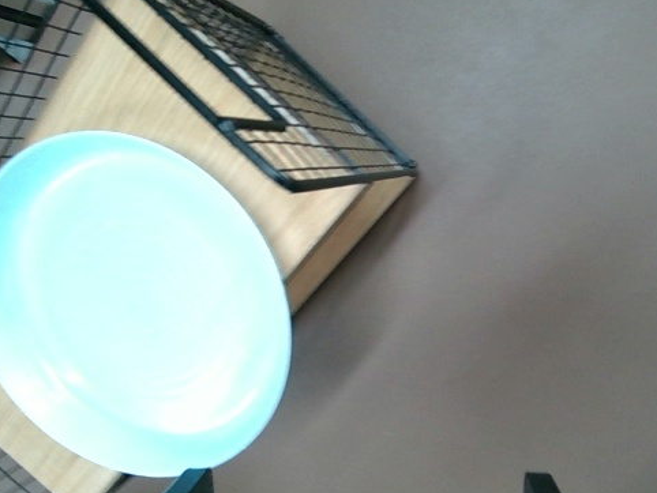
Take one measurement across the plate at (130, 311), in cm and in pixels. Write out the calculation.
Physical size ~ 18.6 cm
Edge pixels: (130, 136), (130, 473)
Size in the image = 473 - 136 = 337 px
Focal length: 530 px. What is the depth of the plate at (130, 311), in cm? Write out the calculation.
Distance = focal length * physical size / size in the image = 530 * 18.6 / 337 = 29.3 cm
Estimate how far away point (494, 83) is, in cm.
38.2
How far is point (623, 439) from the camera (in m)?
0.43
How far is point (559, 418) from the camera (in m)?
0.43
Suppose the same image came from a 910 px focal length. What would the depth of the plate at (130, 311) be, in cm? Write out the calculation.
Distance = focal length * physical size / size in the image = 910 * 18.6 / 337 = 50.2 cm
